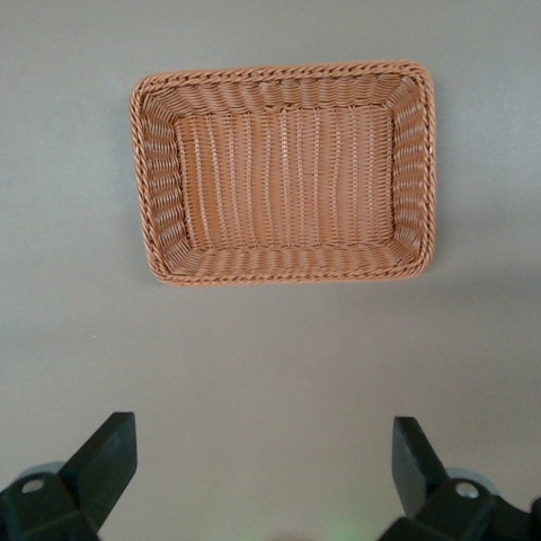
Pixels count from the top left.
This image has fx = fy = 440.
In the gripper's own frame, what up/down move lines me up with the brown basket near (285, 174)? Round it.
up: 16cm
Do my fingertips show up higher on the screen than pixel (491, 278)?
no
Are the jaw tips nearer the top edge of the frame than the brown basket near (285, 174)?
no
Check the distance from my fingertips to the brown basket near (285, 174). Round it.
44cm
